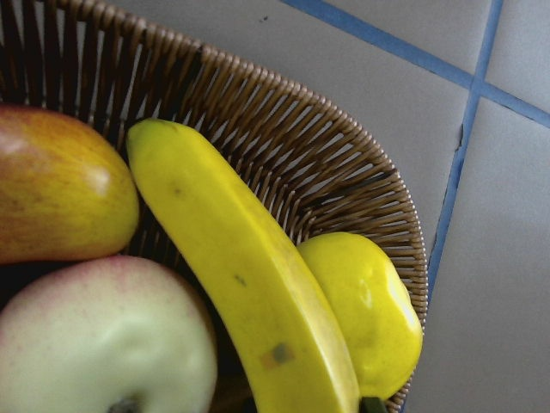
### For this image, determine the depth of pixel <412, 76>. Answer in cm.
24.7cm.

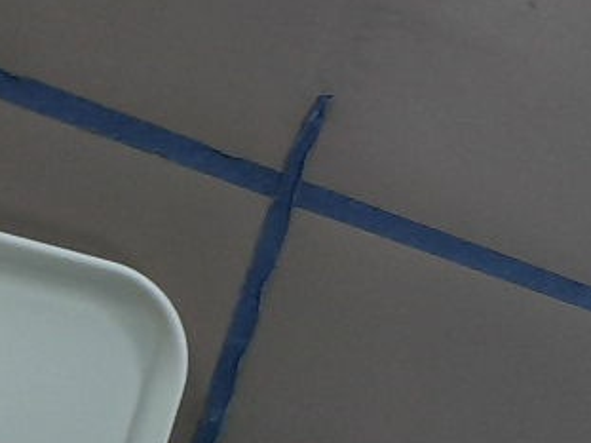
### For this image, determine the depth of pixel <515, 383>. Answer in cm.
36.3cm.

